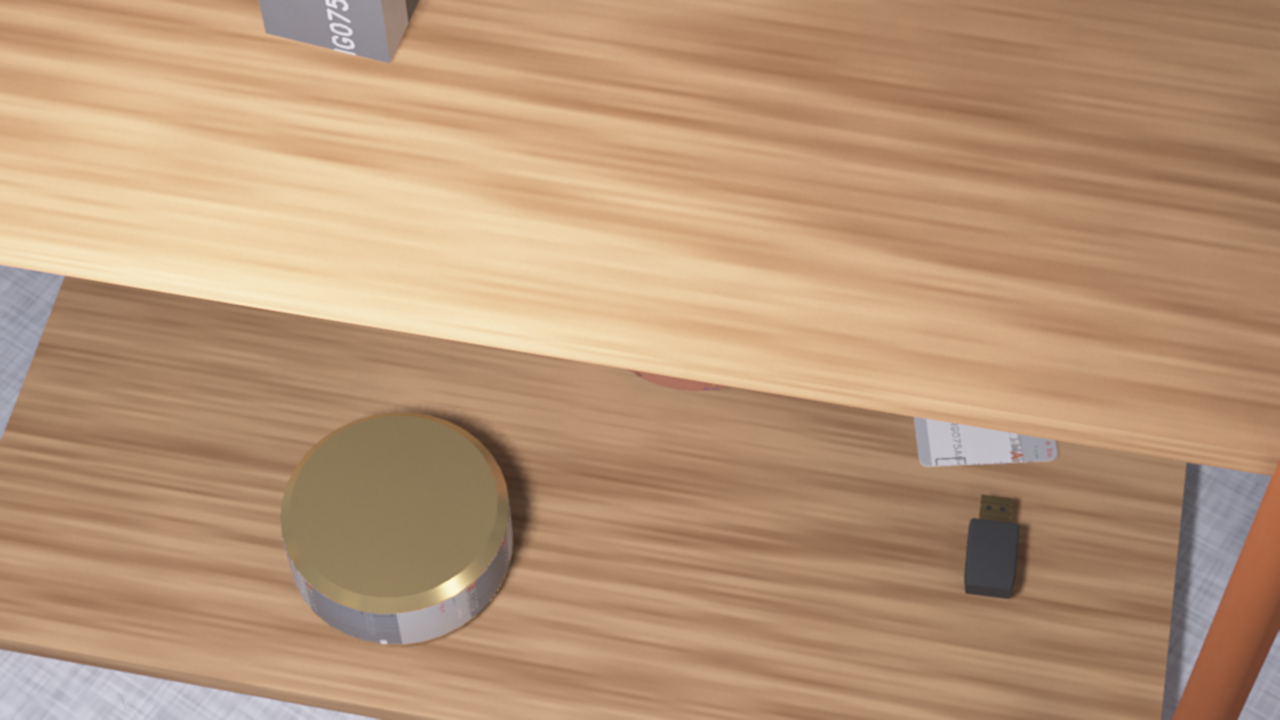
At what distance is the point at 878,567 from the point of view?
962 millimetres

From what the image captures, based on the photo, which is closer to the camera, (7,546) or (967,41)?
(967,41)

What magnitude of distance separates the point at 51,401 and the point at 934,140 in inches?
16.91

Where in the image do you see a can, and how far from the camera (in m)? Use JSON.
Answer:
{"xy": [397, 528], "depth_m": 0.933}

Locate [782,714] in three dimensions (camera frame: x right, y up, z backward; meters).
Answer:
(0.052, -0.130, -0.930)

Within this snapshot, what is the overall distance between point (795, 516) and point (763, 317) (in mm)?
290

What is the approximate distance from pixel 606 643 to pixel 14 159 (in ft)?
1.053

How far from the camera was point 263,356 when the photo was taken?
1.015m

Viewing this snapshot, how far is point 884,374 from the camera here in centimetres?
68.4

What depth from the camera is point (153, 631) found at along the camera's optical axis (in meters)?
0.950

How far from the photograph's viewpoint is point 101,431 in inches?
39.24

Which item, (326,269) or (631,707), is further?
(631,707)

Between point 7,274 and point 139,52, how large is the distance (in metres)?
0.329

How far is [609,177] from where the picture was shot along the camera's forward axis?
72.0cm

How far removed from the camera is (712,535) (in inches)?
38.18

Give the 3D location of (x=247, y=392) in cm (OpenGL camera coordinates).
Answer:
(-15.6, -1.3, -100.6)

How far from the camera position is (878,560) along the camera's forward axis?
96.3 cm
